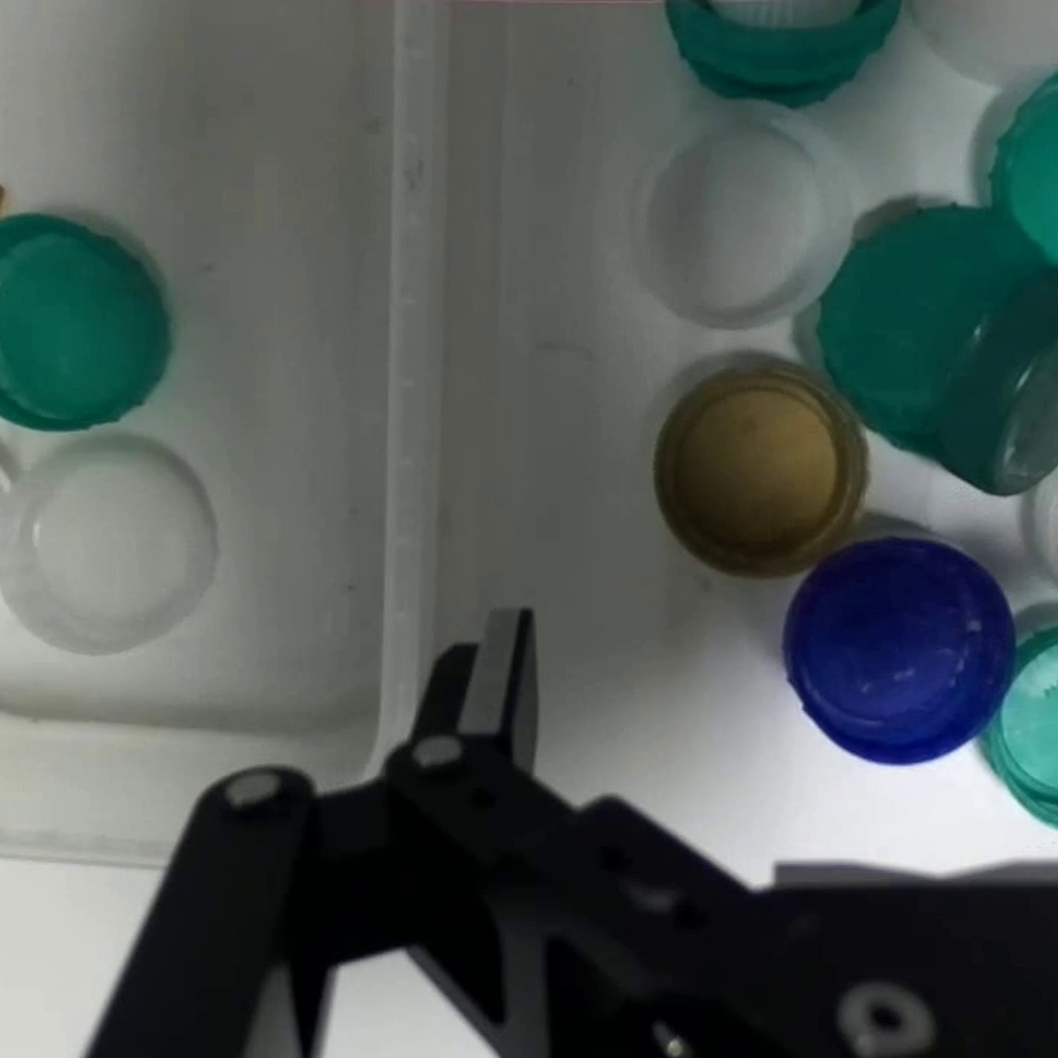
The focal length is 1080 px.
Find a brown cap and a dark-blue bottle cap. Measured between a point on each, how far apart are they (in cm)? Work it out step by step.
Brown cap: pixel (761, 470), depth ~ 20.7 cm
Dark-blue bottle cap: pixel (900, 650), depth ~ 20.2 cm
Offset across the image ~ 4.2 cm
Depth offset = 20.7 - 20.2 = 0.5 cm
Straight-line distance = sqrt(offset across the image**2 + depth offset**2) = sqrt(4.2**2 + 0.5**2) = 4.2 cm
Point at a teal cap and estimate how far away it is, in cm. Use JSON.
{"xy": [1057, 735], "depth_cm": 21.0}
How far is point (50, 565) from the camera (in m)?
0.217
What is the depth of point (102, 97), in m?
0.208
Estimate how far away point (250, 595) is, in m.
0.219
